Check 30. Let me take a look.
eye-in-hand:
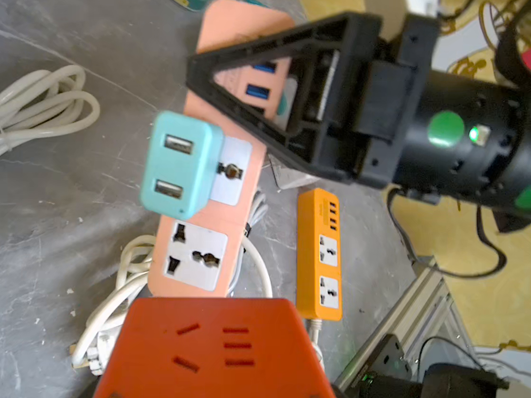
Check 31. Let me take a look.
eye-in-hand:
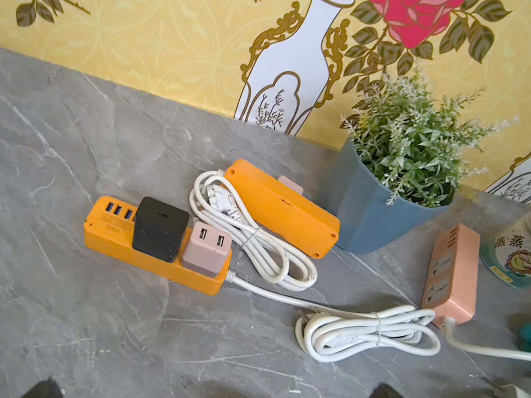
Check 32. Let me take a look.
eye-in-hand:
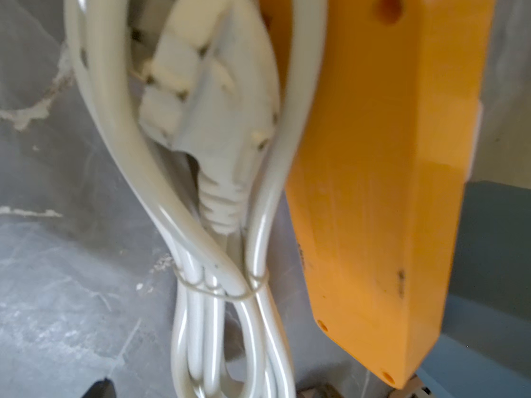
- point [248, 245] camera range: 100mm
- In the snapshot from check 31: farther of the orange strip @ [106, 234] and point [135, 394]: the orange strip @ [106, 234]
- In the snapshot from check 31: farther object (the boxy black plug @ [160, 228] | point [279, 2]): point [279, 2]
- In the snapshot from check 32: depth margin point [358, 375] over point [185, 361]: 138mm
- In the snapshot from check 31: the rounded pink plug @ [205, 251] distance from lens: 293mm
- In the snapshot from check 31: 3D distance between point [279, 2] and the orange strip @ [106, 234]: 377mm
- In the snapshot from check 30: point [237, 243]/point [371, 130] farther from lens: point [237, 243]
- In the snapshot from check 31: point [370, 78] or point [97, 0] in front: point [97, 0]
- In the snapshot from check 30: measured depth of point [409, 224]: 679mm
